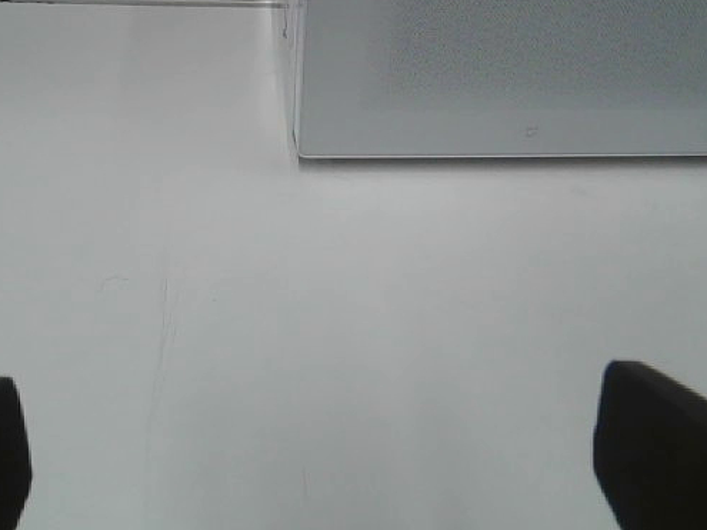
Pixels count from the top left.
* **TCP approach offset of the microwave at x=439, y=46:** 0.364 meters.
* **fingertip-to-microwave lateral offset:** Right: 0.081 meters.
